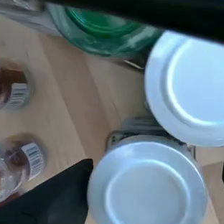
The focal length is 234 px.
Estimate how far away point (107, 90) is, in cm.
18.7
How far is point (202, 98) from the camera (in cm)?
7.9
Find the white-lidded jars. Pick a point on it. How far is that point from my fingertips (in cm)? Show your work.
Where the fingertips would meet: at (158, 168), depth ≈ 10.9 cm
White-lidded jars: at (147, 197), depth ≈ 8.6 cm
Ahead = object depth − fingertip depth = 8.6 − 10.9 = -2.3 cm
Right of the fingertips ≈ -0.6 cm
Down from the fingertips ≈ 0.7 cm
Straight-line distance = √(ahead² + right² + down²) = √((-2.3)² + (-0.6)² + 0.7²) = 2.5 cm
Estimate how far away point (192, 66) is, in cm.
7.9
